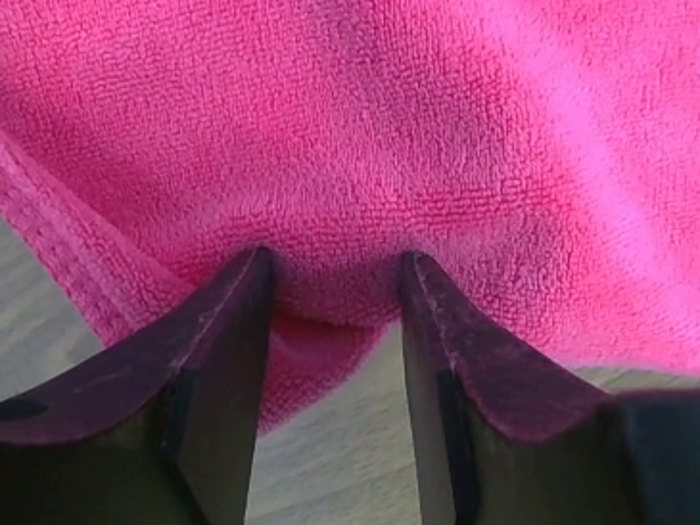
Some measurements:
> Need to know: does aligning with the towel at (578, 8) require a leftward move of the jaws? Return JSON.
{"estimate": false}
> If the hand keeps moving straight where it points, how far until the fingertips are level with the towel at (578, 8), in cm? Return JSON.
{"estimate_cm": 3.5}
